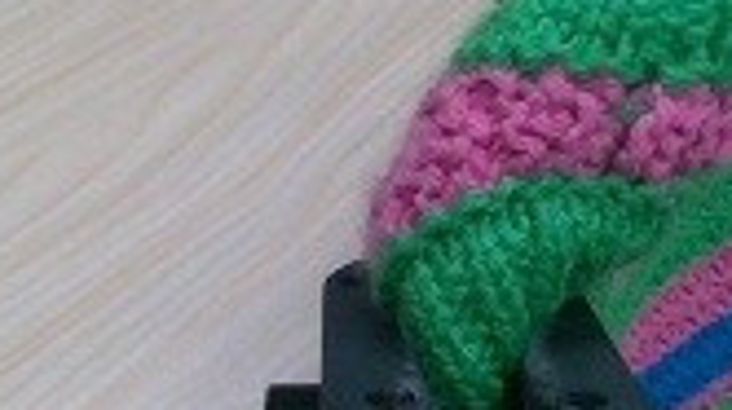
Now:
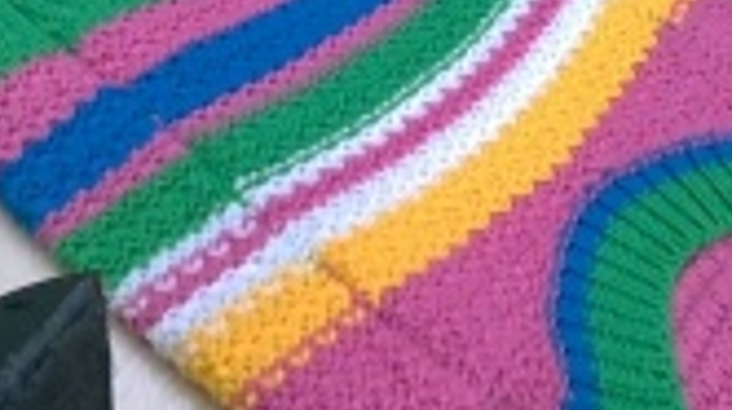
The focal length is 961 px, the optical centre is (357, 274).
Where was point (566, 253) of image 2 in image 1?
out of view
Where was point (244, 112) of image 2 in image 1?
out of view
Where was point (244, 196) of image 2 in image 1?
out of view
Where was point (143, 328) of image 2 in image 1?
out of view
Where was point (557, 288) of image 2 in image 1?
out of view
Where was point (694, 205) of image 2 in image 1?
out of view
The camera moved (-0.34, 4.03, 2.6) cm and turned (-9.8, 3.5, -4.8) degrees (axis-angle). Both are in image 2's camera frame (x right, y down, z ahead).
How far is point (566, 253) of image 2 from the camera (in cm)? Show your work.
Match in image 1: out of view, so can't triangulate
Depth ≈ 18.3 cm
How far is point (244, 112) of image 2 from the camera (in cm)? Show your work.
Match in image 1: out of view, so can't triangulate
Depth ≈ 18.9 cm
